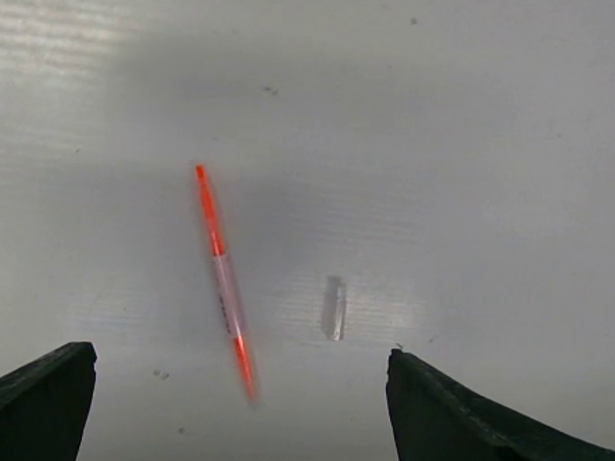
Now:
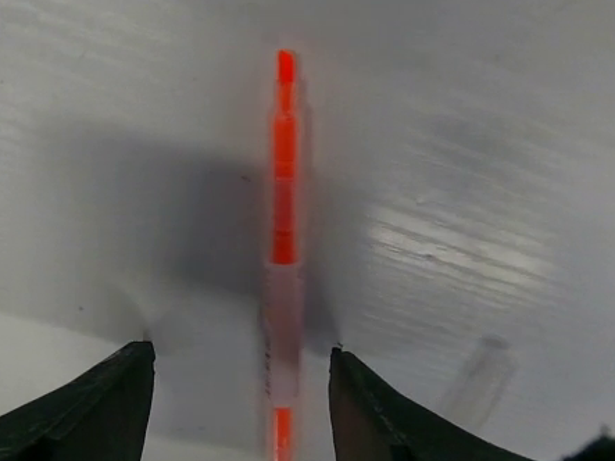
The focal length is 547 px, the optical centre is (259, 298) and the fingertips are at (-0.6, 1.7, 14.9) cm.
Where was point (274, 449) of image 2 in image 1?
[240, 370]
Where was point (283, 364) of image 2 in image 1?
[233, 311]
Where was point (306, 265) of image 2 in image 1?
[230, 253]
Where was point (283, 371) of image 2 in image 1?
[234, 315]
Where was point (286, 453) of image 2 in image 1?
[248, 370]
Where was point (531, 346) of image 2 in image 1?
[355, 277]
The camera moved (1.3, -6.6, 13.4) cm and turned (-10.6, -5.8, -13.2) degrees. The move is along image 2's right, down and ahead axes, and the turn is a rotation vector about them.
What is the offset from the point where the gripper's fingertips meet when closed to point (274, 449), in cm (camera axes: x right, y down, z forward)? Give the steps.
Match in image 1: (240, 370)
Lens distortion: small
Without the rotation = (240, 370) rotated by (10.6, 5.8, 13.2) degrees = (291, 269)
Parallax in y = 269 - 449 = -180 px
Pixels from centre = 269 - 298 = -29 px
Depth = (focal length · move down - pixels from centre · move ahead) / parallax = (547 · (-6.6) - (-29) · 13.4) / (-180) = (-3610.2 - (-388.6)) / (-180) = -3221.6 / (-180) = 17.9 cm
Right of the camera = (x - centre x) · depth / focal length = (274 - 259) · 17.9 / 547 = 0.5 cm
Down from the camera = (y - centre y) · depth / focal length = (449 - 298) · 17.9 / 547 = 4.9 cm
Offset = (right, down, depth) - fingertips = (0.5, 4.9, 17.9) - (-0.6, 1.7, 14.9) = (1.1, 3.2, 3.0) cm
Between the fingers? no
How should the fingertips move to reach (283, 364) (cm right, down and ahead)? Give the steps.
Match in image 1: (233, 311)
Lens distortion: small
Without the rotation = (233, 311) rotated by (10.6, 5.8, 13.2) degrees = (298, 210)
Parallax in y = 210 - 364 = -154 px
Pixels from centre = 210 - 298 = -88 px
Depth = (focal length · move down - pixels from centre · move ahead) / parallax = (547 · (-6.6) - (-88) · 13.4) / (-154) = (-3610.2 - (-1179.2)) / (-154) = -2431 / (-154) = 15.8 cm
Right of the camera = (x - centre x) · depth / focal length = (283 - 259) · 15.8 / 547 = 0.7 cm
Down from the camera = (y - centre y) · depth / focal length = (364 - 298) · 15.8 / 547 = 1.9 cm
Offset = (right, down, depth) - fingertips = (0.7, 1.9, 15.8) - (-0.6, 1.7, 14.9) = (1.3, 0.2, 0.9) cm
Between the fingers? yes
